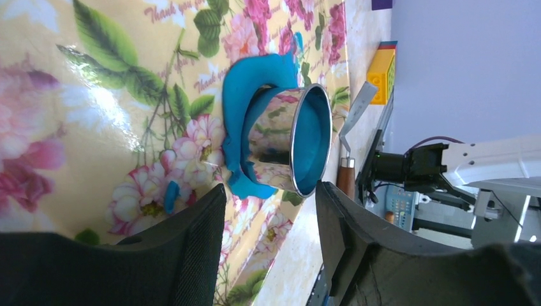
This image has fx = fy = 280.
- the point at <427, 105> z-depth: 77.6 cm
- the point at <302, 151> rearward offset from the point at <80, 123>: 10.5 cm
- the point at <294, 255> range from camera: 28.5 cm
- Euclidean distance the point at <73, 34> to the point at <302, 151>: 14.2 cm
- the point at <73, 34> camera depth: 8.6 cm
